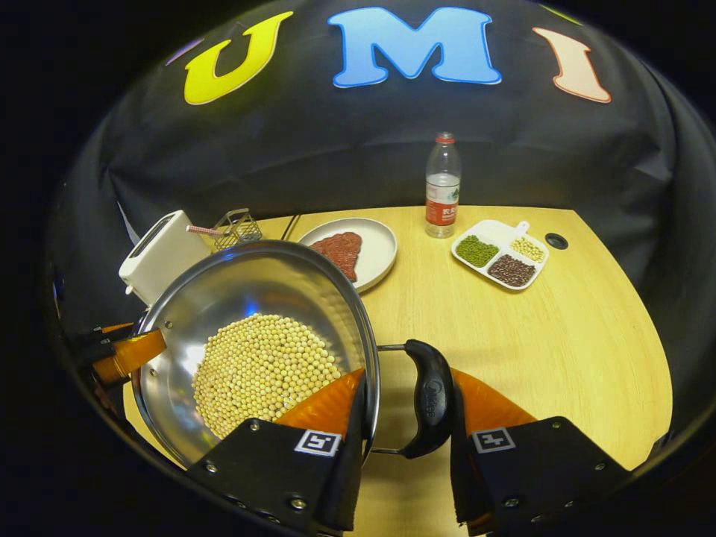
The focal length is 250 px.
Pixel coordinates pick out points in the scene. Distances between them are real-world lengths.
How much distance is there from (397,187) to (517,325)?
1.362ft

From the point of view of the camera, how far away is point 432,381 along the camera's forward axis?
0.100 metres

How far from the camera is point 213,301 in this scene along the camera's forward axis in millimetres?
244

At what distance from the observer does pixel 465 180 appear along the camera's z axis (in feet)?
1.507

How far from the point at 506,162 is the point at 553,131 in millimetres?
153

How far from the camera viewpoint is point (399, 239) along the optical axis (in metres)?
0.469

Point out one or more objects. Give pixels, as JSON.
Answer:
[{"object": "water bottle", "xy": [443, 186]}]

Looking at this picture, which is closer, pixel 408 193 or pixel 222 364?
pixel 222 364

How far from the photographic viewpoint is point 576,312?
246 mm

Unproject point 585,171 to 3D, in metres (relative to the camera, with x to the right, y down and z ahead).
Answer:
(0.527, -0.282, 0.325)

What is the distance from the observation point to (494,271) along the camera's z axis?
0.337 m

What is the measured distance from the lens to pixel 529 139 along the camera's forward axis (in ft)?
1.116

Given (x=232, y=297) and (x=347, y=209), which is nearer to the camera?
(x=232, y=297)

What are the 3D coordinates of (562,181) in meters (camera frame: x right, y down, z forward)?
(0.473, -0.248, 0.376)

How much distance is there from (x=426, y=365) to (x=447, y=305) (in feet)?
0.805

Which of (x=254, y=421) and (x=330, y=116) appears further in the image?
(x=330, y=116)

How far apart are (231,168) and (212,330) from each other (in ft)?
1.552

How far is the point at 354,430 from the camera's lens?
0.074 metres
